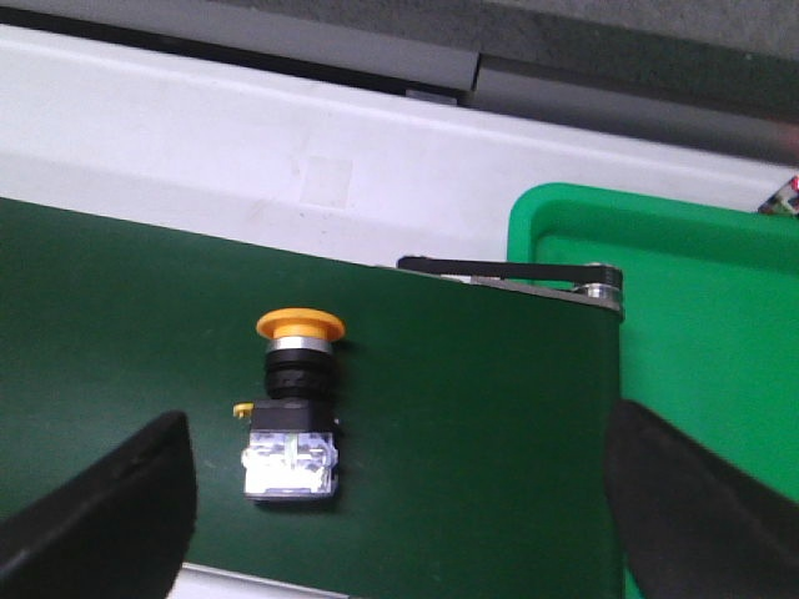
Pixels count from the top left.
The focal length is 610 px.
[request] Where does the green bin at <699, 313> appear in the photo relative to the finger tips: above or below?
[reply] above
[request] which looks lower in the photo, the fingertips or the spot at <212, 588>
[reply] the spot at <212, 588>
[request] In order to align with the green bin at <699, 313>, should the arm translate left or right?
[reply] right
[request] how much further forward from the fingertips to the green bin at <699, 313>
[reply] 10.2 in
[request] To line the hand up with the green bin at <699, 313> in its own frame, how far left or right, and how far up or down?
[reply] 7.3 in to the right, then 3.2 in down
